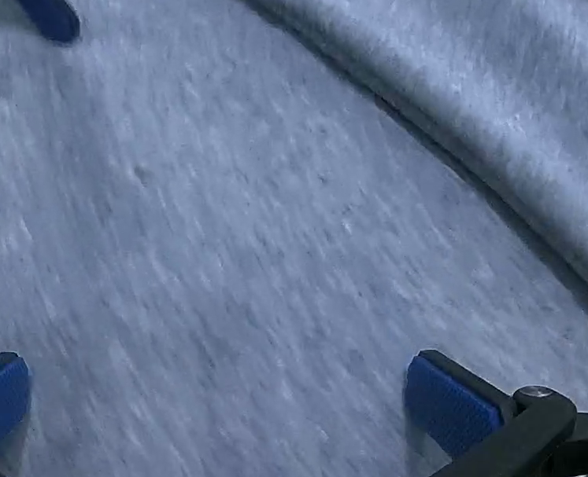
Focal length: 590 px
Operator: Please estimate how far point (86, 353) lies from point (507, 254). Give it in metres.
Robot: 0.136 m
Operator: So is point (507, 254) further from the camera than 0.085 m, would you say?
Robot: yes
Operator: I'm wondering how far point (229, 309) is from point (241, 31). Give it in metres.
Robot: 0.117 m
